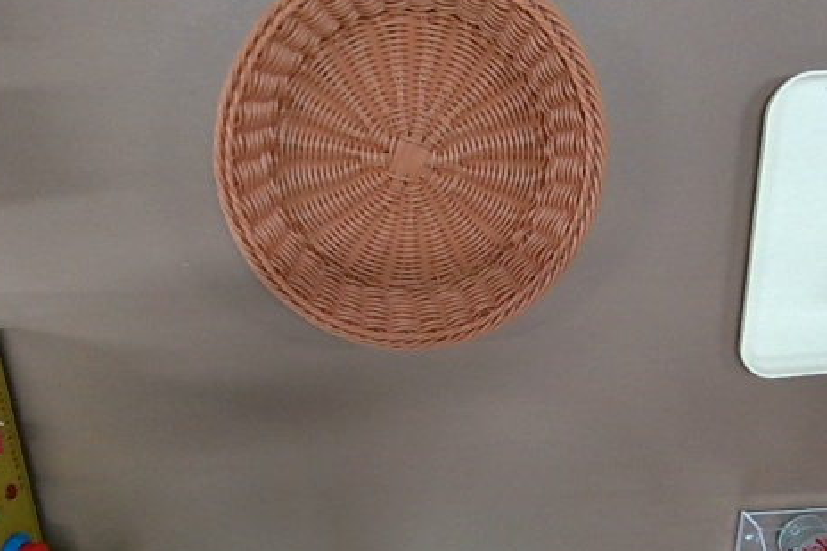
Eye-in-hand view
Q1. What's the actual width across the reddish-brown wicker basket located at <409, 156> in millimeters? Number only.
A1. 290

